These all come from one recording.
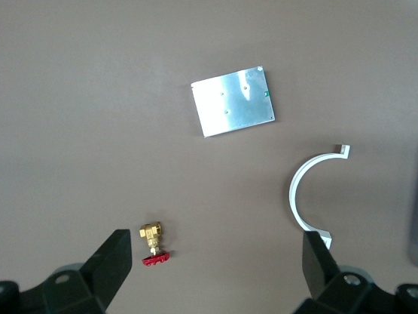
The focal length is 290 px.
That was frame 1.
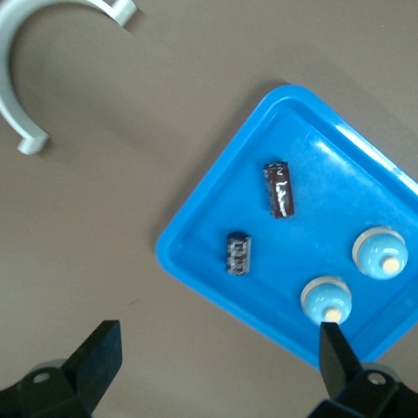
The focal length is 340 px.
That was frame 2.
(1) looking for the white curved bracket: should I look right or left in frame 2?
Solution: left
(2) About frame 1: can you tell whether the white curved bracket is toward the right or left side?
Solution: right
